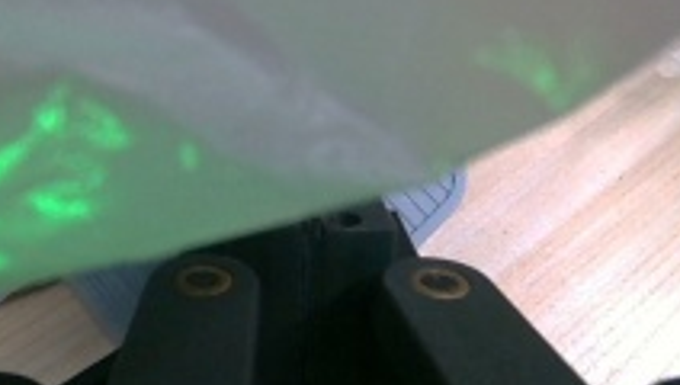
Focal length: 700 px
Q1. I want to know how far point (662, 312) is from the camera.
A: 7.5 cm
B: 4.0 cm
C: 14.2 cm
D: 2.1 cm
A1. C

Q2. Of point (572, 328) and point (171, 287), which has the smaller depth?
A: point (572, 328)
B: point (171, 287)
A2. B

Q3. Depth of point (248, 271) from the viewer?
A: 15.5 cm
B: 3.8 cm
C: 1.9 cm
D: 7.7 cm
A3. D

